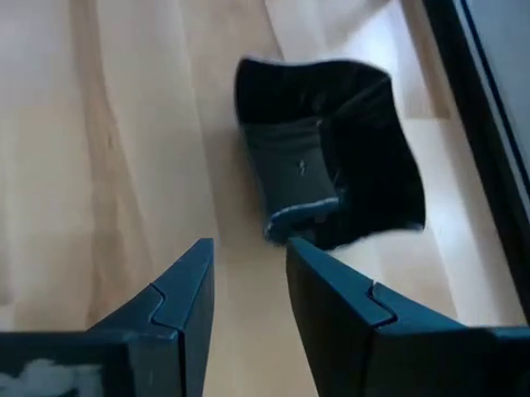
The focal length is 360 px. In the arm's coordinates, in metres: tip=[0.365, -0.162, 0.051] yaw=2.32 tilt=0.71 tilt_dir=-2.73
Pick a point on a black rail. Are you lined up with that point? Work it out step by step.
Black rail: pixel (491, 121)
Spot straight below the gripper: (212, 273)
Gap right in the image: about 0.180 m
Gap up in the image: about 0.099 m
Image right, in the arm's axes = (cos(yaw), sin(yaw)) = (cos(2.32), sin(2.32)) = (-0.681, 0.732)
Image up, in the arm's axes = (-sin(yaw), cos(yaw)) = (-0.732, -0.681)
Move = gap right * image right + gap up * image up = 0.180 * (-0.681, 0.732) + 0.099 * (-0.732, -0.681) = (-0.195, 0.064) m
Goal = tip + move = (0.365, -0.162) + (-0.195, 0.064) = (0.170, -0.098) m
Distance to move = sqrt((-0.195)^2 + 0.064^2) = 0.205 m
Lined up (within 0.02 m)? 0.205 >= 0.02, so no
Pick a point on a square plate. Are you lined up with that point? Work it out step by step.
Square plate: pixel (331, 149)
Spot straight below the gripper: (212, 273)
Gap right in the image: about 0.065 m
Gap up in the image: about 0.067 m
Image right, in the arm's axes = (cos(yaw), sin(yaw)) = (cos(2.32), sin(2.32)) = (-0.681, 0.732)
Image up, in the arm's axes = (-sin(yaw), cos(yaw)) = (-0.732, -0.681)
Move = gap right * image right + gap up * image up = 0.065 * (-0.681, 0.732) + 0.067 * (-0.732, -0.681) = (-0.093, 0.002) m
Goal = tip + move = (0.365, -0.162) + (-0.093, 0.002) = (0.272, -0.160) m
Distance to move = sqrt((-0.093)^2 + 0.002^2) = 0.093 m
Lined up (within 0.02 m)? 0.093 >= 0.02, so no
